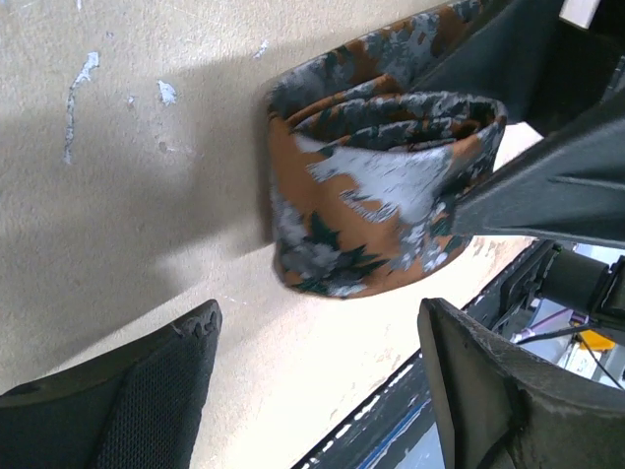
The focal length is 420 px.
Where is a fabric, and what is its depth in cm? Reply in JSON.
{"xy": [350, 177], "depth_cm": 13.6}
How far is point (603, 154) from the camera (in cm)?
13.5
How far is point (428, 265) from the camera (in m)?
0.165
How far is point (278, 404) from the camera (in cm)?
22.6
